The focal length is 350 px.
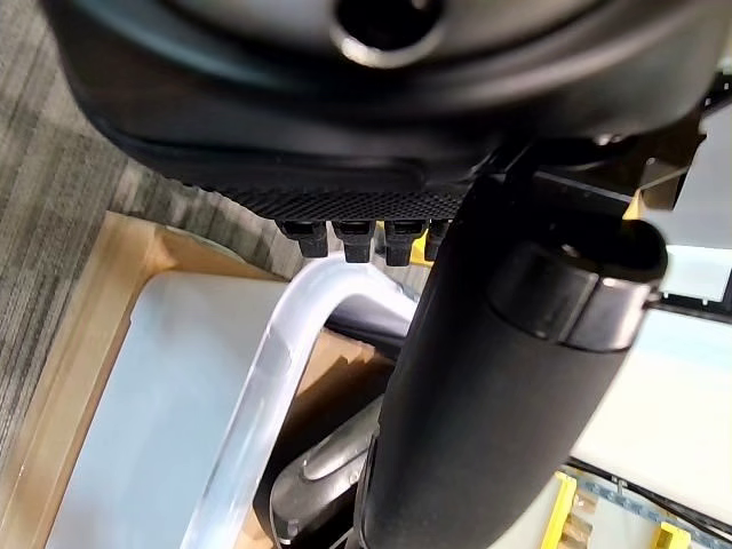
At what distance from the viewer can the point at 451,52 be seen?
0.135 feet

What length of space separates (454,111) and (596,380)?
2.11 inches

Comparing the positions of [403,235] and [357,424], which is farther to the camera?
[357,424]

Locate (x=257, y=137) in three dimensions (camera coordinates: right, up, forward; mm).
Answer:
(-19, 24, 53)

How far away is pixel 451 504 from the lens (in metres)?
0.083

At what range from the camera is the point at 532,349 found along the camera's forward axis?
0.201 ft

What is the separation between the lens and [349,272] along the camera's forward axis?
261 millimetres

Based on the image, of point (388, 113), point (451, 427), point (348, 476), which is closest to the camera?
point (388, 113)

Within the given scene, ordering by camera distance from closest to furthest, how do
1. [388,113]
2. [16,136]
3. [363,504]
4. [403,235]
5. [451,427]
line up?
[388,113], [451,427], [363,504], [403,235], [16,136]

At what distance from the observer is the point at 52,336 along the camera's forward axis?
477 mm

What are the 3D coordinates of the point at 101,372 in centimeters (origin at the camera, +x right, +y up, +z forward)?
(-34.8, -9.9, 42.9)

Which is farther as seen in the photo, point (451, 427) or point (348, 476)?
point (348, 476)

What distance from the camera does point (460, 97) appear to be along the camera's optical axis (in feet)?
0.148

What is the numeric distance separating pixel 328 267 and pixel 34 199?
448mm

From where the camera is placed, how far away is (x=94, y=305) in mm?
480

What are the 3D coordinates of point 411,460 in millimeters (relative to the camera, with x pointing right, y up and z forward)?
(7, -40, 82)

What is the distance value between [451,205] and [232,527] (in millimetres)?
259

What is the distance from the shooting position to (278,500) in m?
0.302

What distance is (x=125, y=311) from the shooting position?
439 mm

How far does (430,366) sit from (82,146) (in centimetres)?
59.7

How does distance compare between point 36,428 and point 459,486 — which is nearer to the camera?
point 459,486

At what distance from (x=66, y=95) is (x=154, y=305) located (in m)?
0.297

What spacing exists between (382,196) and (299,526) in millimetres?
333
